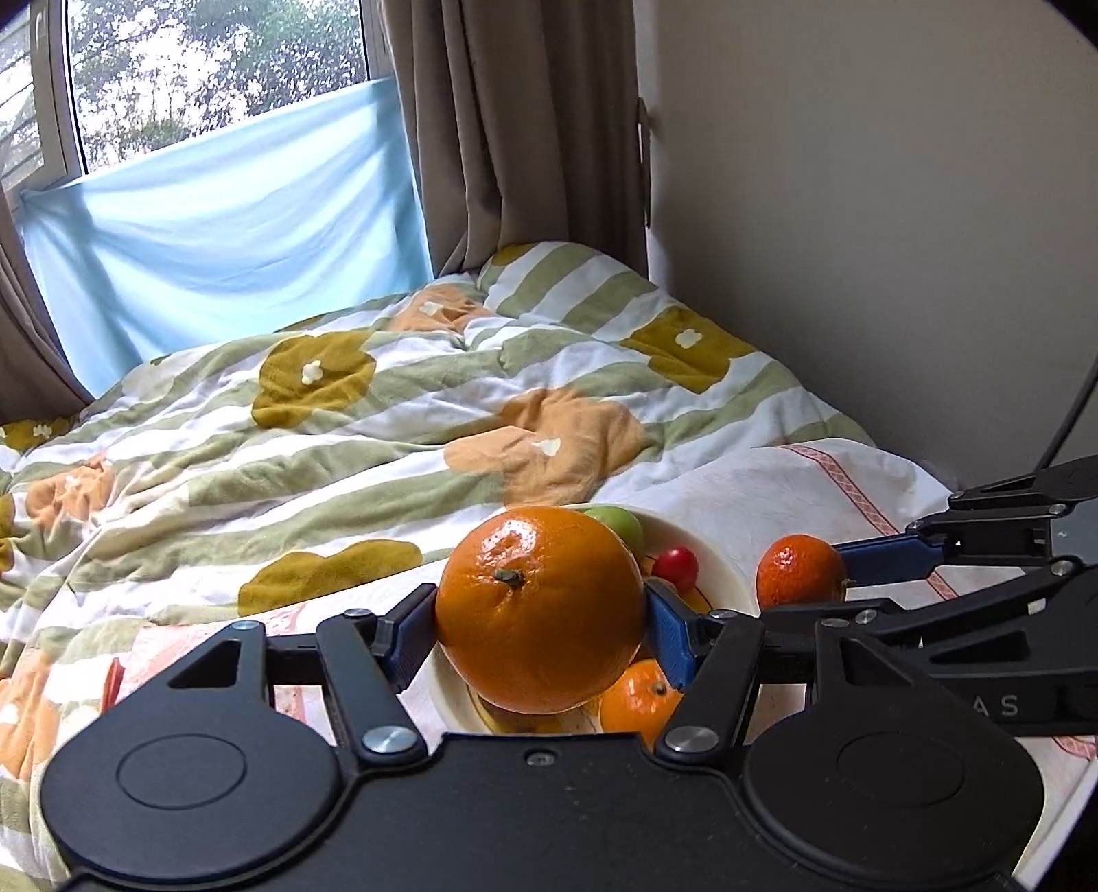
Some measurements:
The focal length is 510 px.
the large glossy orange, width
2.2 inches
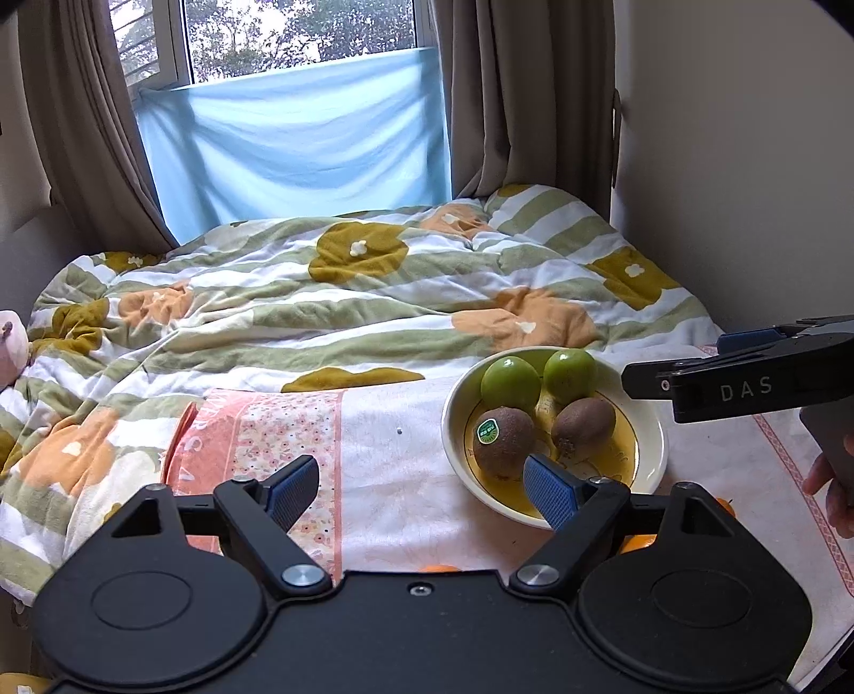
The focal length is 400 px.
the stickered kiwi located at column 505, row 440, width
1.9 inches
